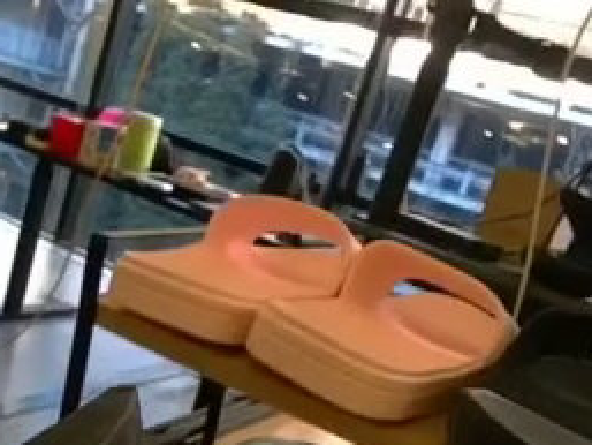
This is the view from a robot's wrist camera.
Prompt: Tell me the distance between the camera and point [348, 388]. No need to be exact.
Response: 32 cm

Prompt: Tell me the distance between the camera and point [26, 54]. No need to be exact.
Response: 477 cm

Prompt: Tell me the distance between the camera and point [501, 432]. No need to be exact.
Response: 9 cm

Prompt: Tell me the distance between the camera and point [275, 250]. No need to be exact.
Response: 45 cm

Prompt: Tell me the distance between the camera and point [392, 185]. No need to be exact.
Response: 131 cm

Prompt: Tell me the distance between the camera and point [270, 171]. No need to be exact.
Response: 310 cm

Prompt: Camera-to-point [519, 1] range? No need to be exact.
Response: 405 cm

Prompt: Estimate the distance that separates point [270, 171] and point [501, 432]. No need to be exact.
Response: 302 cm

